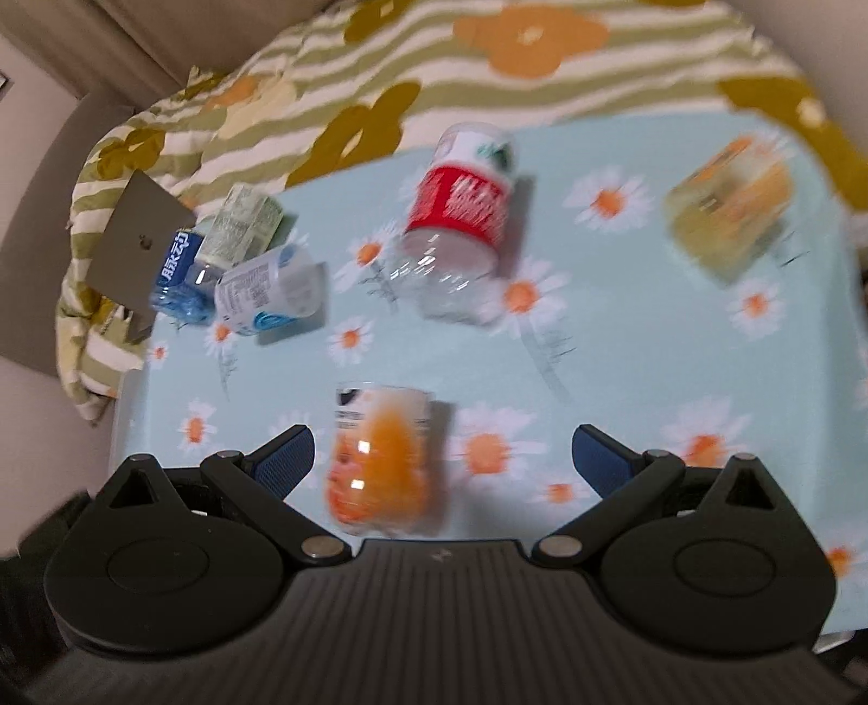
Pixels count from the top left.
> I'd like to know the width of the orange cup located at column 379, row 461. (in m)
approx. 0.052 meters
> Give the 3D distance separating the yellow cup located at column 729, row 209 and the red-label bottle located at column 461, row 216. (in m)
approx. 0.156 meters
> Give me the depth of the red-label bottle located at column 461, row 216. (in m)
approx. 0.228 meters
